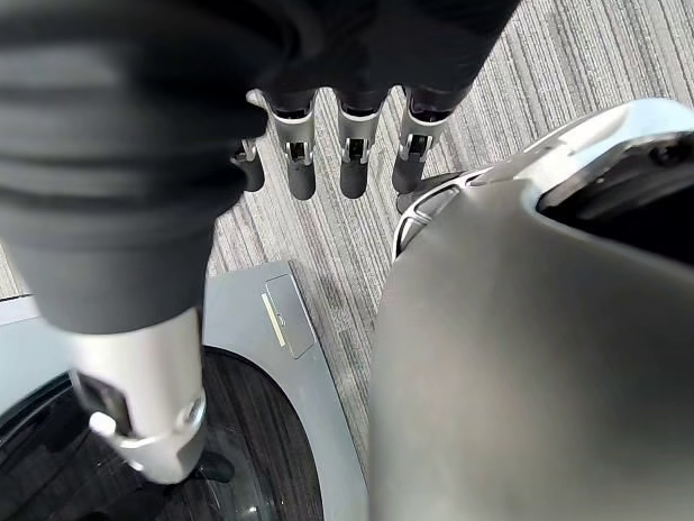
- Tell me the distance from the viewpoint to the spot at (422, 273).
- 14.0 cm
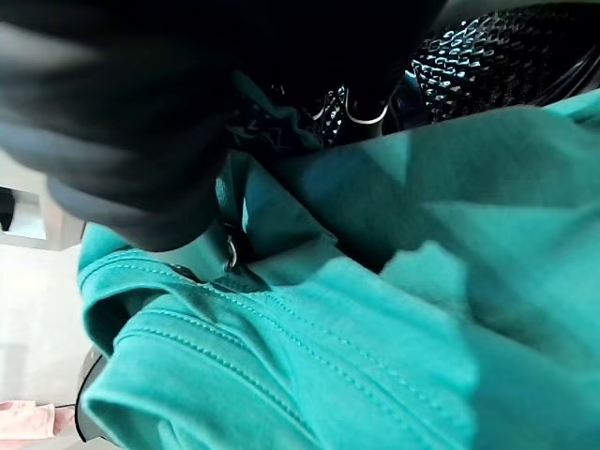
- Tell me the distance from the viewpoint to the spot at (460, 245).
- 10.2 cm
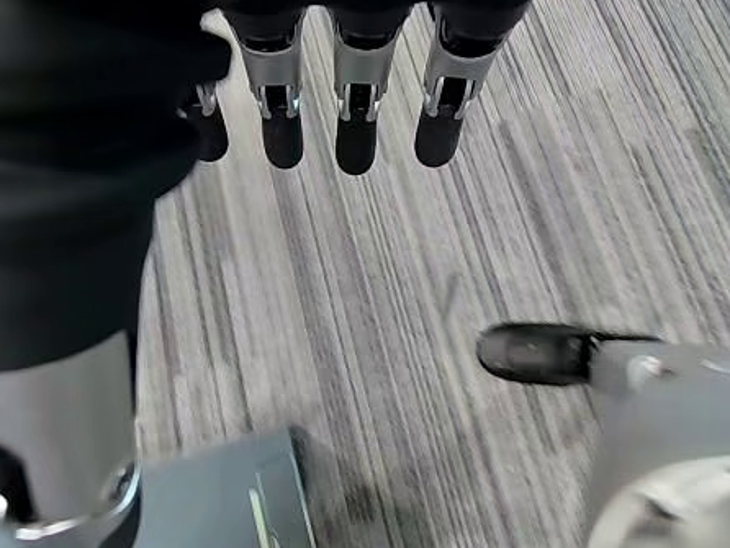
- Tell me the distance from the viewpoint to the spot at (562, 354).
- 51.8 cm
